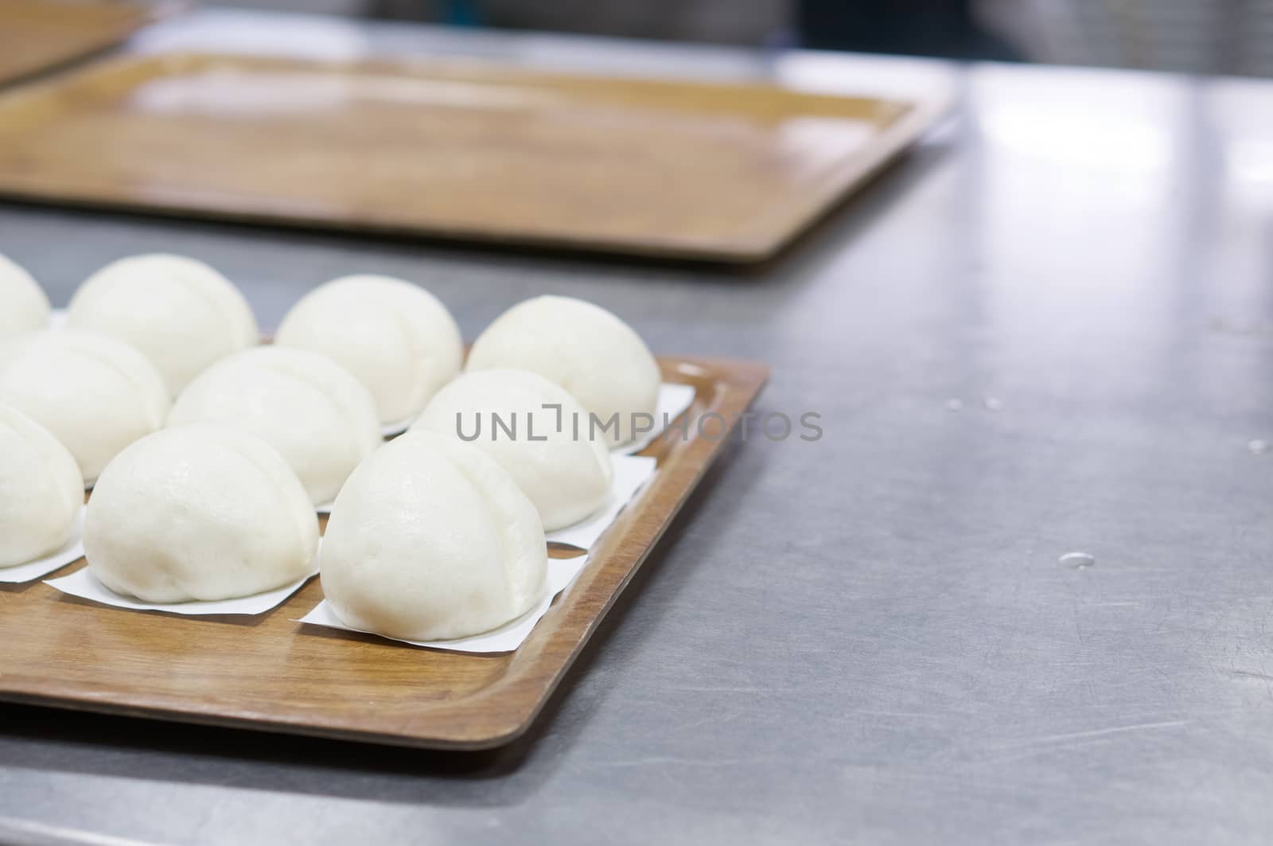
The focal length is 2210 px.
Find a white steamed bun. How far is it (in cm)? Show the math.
Pixel: (199, 517)
Edges: (84, 523), (316, 515)
Size in the image = sqrt((316 - 84)**2 + (523 - 515)**2) = 232 px
Actual size ~ 7.1 cm
Depth = focal length * actual size / size in the image = 2210 * 7.1 / 232 = 67.6 cm
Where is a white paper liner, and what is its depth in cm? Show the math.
Pixel: (490, 637)
Edges: (299, 622), (582, 571)
Size in the image = sqrt((582 - 299)**2 + (622 - 571)**2) = 288 px
Actual size ~ 8.7 cm
Depth = focal length * actual size / size in the image = 2210 * 8.7 / 288 = 66.8 cm
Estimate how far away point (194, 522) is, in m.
0.67
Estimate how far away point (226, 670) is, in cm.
64.2
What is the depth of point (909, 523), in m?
0.76
